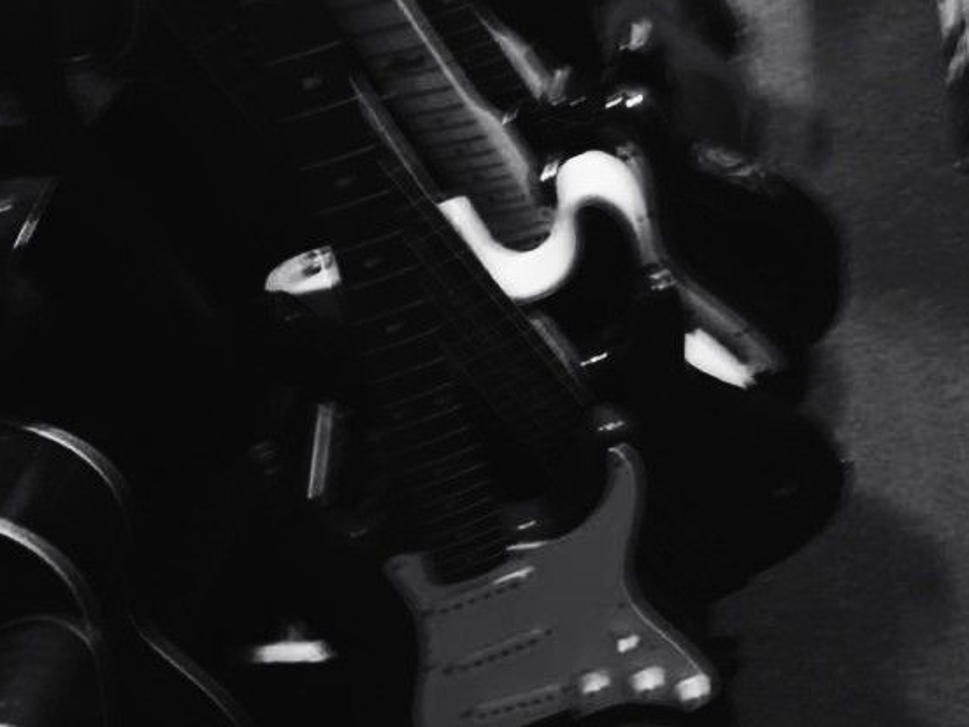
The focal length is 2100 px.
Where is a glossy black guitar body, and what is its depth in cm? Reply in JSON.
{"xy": [699, 438], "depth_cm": 151.2}
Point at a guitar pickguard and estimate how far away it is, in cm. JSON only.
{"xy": [545, 633], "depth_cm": 149.2}
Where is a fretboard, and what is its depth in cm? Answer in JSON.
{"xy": [413, 43], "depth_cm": 141.9}
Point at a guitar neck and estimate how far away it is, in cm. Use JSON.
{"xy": [387, 248], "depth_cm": 132.8}
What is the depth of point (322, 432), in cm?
151.7
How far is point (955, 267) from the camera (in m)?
1.934
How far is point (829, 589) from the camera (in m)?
1.715
